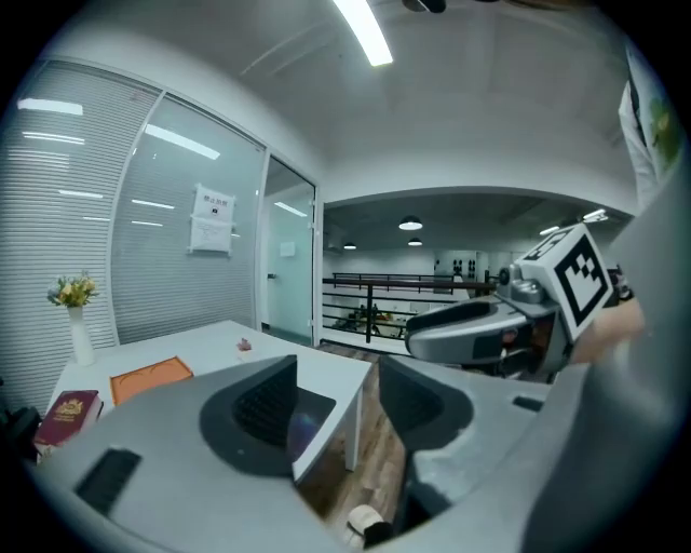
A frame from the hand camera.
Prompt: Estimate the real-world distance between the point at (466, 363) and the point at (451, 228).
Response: Estimated: 448 centimetres.

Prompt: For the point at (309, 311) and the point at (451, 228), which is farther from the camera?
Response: I'd go with the point at (451, 228).

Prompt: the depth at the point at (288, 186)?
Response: The camera is 229 centimetres from the point at (288, 186).

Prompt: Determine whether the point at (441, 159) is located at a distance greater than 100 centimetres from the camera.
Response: Yes.

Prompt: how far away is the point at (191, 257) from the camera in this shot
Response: Depth: 88 centimetres.

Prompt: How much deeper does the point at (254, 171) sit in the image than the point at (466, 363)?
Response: Approximately 117 centimetres.

